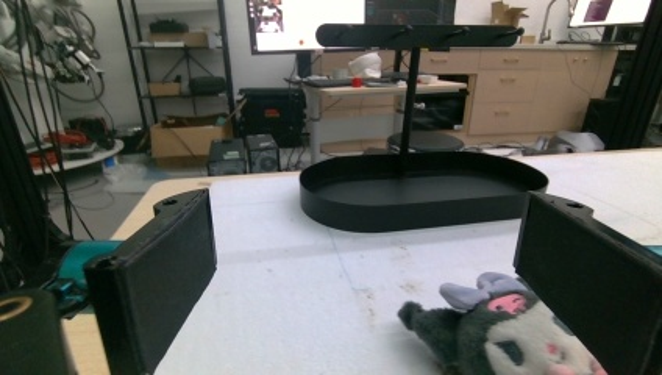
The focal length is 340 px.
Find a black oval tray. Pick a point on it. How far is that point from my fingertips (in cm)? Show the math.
Where the fingertips would meet: at (362, 206), depth ≈ 11.2 cm
Black oval tray: at (369, 192), depth ≈ 42.8 cm
Forward = object depth - fingertip depth = 42.8 - 11.2 = 31.6 cm
Right of the fingertips ≈ 3.9 cm
Down from the fingertips ≈ 0.2 cm
Total distance = sqrt(forward^2 + right^2 + down^2) = sqrt(31.6^2 + 3.9^2 + 0.2^2) = 31.8 cm
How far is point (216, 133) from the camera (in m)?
2.353
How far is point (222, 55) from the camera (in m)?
2.924
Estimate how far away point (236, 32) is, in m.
2.854
